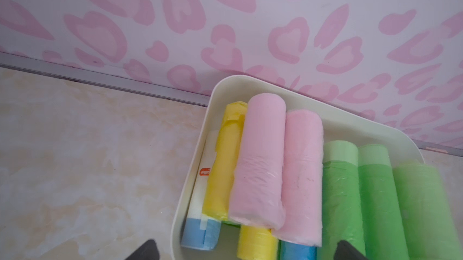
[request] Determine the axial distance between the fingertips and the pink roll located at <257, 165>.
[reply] Roughly 7.8 cm
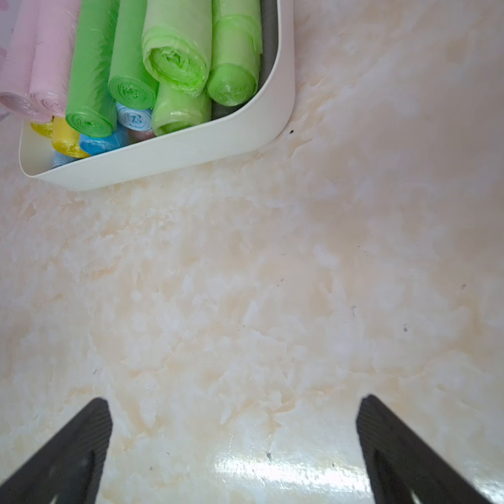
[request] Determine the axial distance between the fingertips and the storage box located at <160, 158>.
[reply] Roughly 24.7 cm
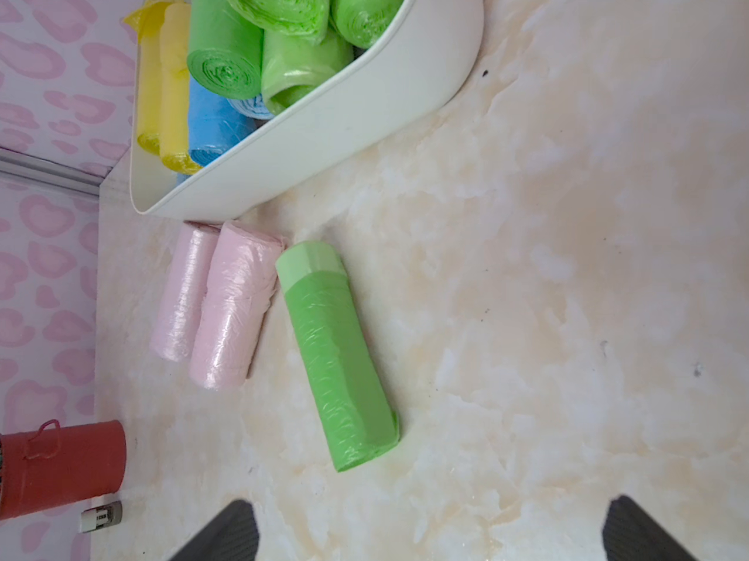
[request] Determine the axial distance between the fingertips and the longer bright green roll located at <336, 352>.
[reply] Roughly 15.3 cm
